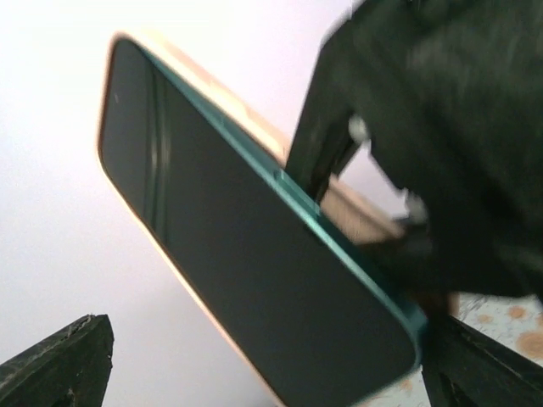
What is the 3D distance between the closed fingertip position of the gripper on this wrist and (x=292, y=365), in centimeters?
3.5

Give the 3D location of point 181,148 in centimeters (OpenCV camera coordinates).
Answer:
(-3.1, -1.9, 12.6)

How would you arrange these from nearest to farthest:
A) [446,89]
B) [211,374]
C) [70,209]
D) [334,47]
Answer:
1. [446,89]
2. [334,47]
3. [70,209]
4. [211,374]

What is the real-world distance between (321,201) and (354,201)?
0.010 metres

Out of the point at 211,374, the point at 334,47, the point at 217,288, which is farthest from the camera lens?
the point at 211,374

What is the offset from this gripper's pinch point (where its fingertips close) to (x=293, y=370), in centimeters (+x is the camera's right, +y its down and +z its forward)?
(0.9, 2.2, 2.8)

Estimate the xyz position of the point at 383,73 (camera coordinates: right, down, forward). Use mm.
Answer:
(20, -24, 67)

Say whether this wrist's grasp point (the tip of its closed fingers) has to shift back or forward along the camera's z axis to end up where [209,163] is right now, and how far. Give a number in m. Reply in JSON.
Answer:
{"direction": "forward", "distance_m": 0.023}

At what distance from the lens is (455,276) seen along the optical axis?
75 millimetres

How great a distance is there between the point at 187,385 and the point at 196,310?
112mm

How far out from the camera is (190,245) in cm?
13.9

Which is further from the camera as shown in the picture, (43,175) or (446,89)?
(43,175)

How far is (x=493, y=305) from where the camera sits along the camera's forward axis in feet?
1.642

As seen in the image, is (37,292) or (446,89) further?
(37,292)

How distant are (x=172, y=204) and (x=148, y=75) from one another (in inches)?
1.86

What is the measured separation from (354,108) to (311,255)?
4.2 cm

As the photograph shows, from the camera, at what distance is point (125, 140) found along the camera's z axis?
0.485ft

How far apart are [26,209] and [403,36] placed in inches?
17.95

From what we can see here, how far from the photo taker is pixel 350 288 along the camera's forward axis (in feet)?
0.311

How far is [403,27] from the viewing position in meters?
0.063

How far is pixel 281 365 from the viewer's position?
126 millimetres

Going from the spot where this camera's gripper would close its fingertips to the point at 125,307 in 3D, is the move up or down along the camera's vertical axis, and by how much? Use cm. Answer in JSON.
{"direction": "down", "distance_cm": 9.7}

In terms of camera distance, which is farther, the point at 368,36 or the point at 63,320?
the point at 63,320

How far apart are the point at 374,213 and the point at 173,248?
83 millimetres

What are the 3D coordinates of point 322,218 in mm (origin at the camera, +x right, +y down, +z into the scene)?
(14, 4, 99)

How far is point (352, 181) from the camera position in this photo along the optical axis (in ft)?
1.660

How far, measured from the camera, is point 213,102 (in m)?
0.115
